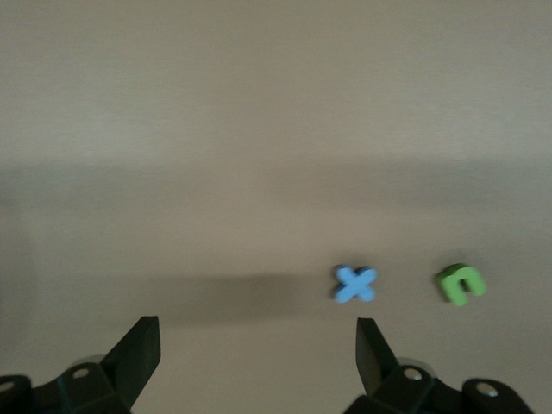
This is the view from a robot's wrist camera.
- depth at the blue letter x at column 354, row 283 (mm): 218
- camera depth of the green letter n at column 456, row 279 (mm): 219
